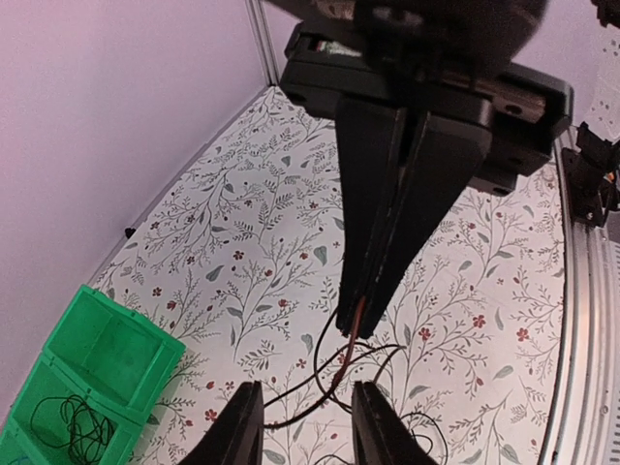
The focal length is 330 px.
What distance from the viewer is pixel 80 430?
0.328 meters

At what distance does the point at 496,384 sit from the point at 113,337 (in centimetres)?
52.4

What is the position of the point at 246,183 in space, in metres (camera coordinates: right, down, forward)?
(-0.109, -0.081, 0.590)

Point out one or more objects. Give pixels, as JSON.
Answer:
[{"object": "cable", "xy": [338, 378]}]

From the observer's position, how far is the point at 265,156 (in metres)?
0.632

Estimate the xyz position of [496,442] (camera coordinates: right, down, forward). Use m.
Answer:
(0.209, 0.236, 0.270)

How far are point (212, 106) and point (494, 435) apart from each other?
796mm

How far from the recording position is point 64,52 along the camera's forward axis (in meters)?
0.365

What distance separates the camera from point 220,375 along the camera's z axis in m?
0.376

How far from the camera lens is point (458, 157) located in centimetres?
8.5

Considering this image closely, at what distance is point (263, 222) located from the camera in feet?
1.719

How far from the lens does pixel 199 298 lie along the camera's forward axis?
452 millimetres

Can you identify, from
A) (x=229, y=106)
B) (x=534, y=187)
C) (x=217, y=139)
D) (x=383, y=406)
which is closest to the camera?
(x=383, y=406)

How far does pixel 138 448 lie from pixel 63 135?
0.471 metres

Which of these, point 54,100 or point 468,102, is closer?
point 468,102

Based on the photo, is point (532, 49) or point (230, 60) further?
point (230, 60)

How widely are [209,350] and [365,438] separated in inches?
14.52

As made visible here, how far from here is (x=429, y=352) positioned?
0.355 m
